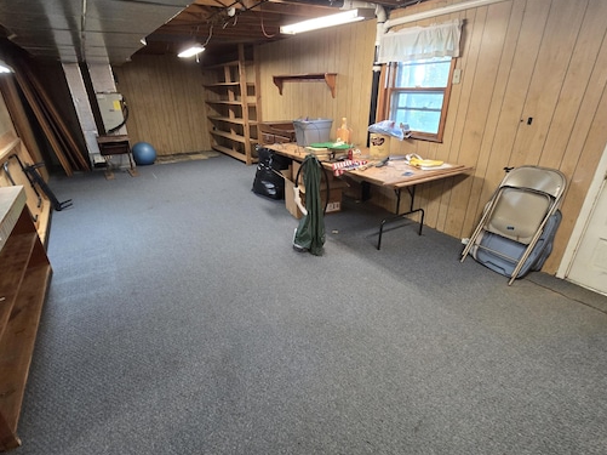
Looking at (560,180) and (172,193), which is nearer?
(560,180)

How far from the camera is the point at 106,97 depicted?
619 cm

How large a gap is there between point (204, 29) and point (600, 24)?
4876 millimetres

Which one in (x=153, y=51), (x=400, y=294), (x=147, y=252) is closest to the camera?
(x=400, y=294)

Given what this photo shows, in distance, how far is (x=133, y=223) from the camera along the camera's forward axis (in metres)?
3.90

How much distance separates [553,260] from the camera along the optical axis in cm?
268

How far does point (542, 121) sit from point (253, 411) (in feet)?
9.85

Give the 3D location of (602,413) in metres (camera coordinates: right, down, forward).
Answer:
(1.49, 0.93, 1.49)

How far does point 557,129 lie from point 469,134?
2.43 ft

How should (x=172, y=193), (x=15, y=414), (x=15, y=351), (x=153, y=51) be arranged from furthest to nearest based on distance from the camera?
(x=153, y=51), (x=172, y=193), (x=15, y=351), (x=15, y=414)

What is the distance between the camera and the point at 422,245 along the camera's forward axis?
328cm

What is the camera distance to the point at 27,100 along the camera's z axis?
232 inches

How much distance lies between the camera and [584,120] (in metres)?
2.36

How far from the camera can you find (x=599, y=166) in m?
2.33

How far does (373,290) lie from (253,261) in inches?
45.5

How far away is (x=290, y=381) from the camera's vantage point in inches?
66.7

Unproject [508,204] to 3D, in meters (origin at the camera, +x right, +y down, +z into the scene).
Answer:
(1.82, -0.19, 2.79)

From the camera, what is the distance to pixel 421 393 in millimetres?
1606

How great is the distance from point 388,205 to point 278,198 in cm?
156

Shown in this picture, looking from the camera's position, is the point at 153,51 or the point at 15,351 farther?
the point at 153,51

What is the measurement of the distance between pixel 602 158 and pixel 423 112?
173 cm

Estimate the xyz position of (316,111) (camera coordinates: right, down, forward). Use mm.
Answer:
(222, -1856, 5240)

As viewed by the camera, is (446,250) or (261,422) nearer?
(261,422)
